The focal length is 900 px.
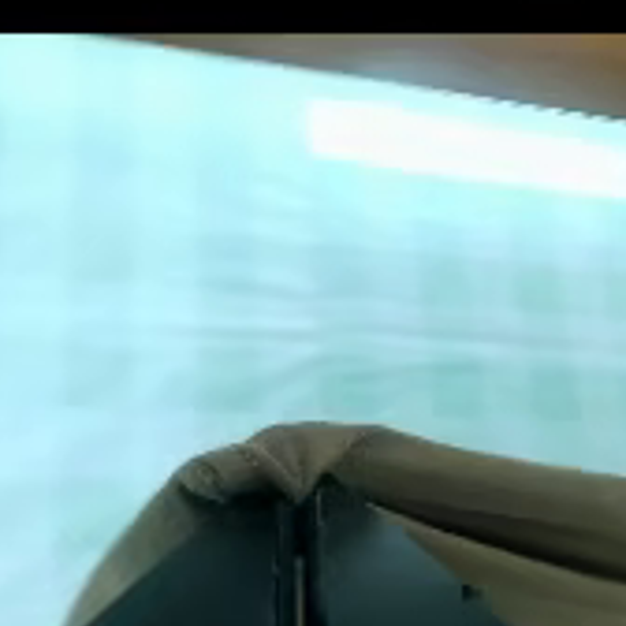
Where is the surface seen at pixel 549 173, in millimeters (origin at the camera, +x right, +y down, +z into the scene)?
(176, -104, 672)

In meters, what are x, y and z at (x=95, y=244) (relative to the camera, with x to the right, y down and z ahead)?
(-0.126, -0.040, 0.522)

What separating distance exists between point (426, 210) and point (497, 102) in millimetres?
123

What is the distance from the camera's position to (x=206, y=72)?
59.6 centimetres

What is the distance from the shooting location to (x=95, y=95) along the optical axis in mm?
559

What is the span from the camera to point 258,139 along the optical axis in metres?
0.590

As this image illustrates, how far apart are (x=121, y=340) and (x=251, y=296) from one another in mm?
86

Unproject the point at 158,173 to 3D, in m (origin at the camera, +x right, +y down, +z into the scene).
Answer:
(-0.095, -0.086, 0.555)

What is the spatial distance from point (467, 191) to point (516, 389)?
146 millimetres

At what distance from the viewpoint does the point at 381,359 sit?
1.846 feet

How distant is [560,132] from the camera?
0.692m

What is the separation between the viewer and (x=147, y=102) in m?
0.571

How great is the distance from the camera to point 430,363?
574 millimetres

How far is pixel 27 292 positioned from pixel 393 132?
0.912 feet

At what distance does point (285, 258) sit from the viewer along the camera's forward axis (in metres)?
0.565

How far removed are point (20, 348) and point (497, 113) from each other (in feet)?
1.279

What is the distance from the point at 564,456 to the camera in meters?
0.585

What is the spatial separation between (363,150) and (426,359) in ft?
0.499
